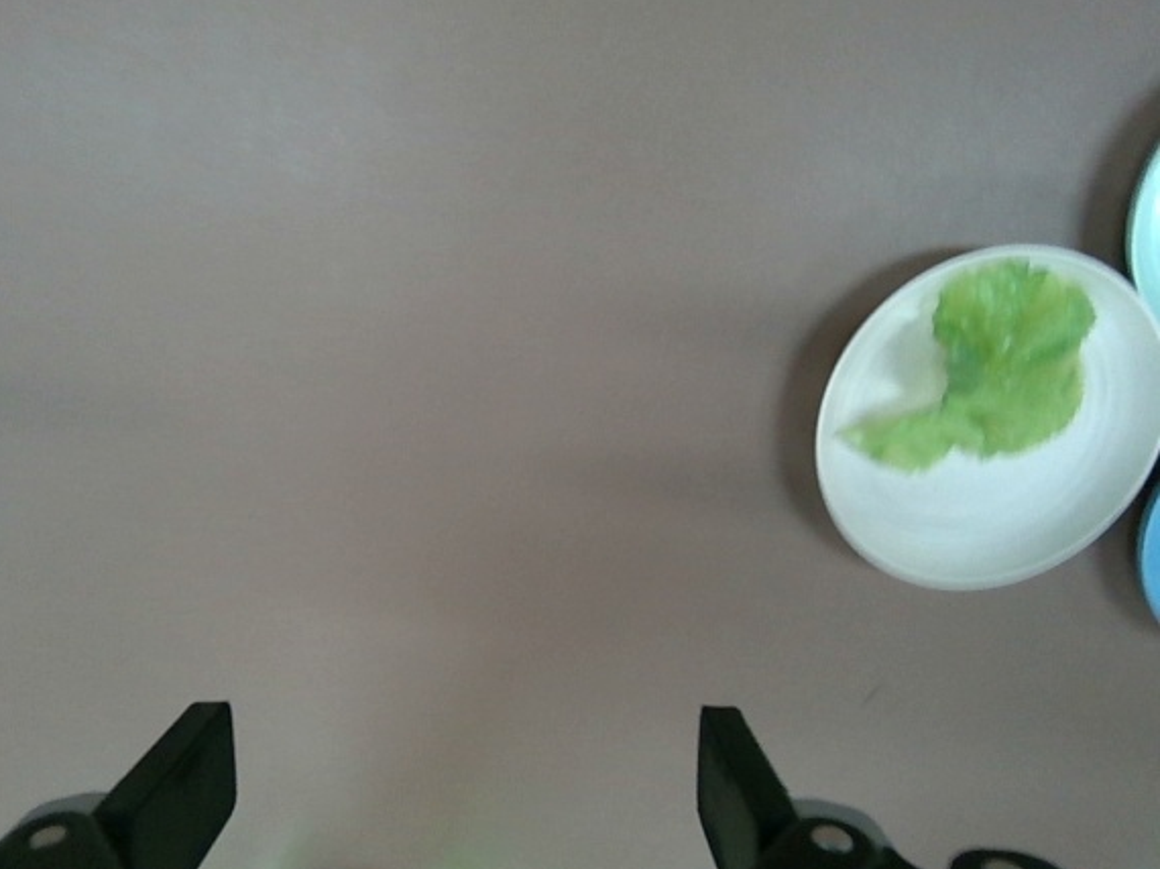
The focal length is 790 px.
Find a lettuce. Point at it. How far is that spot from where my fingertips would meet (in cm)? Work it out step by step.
Where the fingertips would meet: pixel (465, 750), depth: about 16.4 cm
Lettuce: pixel (1012, 322), depth: about 49.8 cm
Forward = object depth - fingertip depth = 49.8 - 16.4 = 33.4 cm
Right of the fingertips: about 32.7 cm
Down from the fingertips: about -14.5 cm
Straight-line distance = sqrt(forward^2 + right^2 + down^2) = sqrt(33.4^2 + 32.7^2 + (-14.5)^2) = 48.9 cm
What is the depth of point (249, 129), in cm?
47.9
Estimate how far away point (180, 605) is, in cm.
57.6
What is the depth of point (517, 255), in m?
0.500
